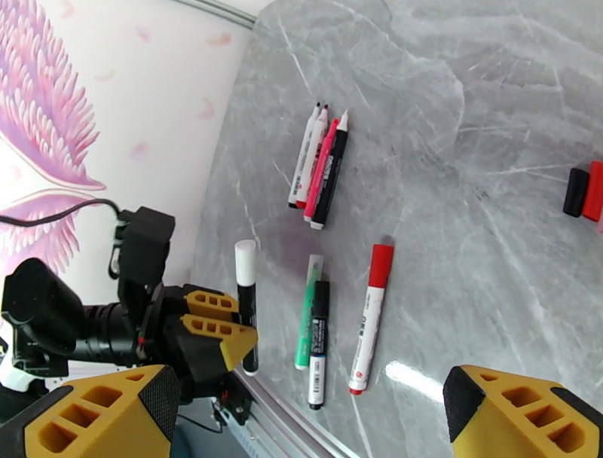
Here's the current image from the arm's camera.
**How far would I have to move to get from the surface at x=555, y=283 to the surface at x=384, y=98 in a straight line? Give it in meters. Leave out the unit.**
0.245

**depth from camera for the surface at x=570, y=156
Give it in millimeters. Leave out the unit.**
160

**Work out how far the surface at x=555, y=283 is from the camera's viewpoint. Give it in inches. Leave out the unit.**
6.5

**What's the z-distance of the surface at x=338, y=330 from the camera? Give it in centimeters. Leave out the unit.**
32.0

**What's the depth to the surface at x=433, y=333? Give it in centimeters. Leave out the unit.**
23.6

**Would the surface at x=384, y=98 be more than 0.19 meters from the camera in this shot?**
Yes

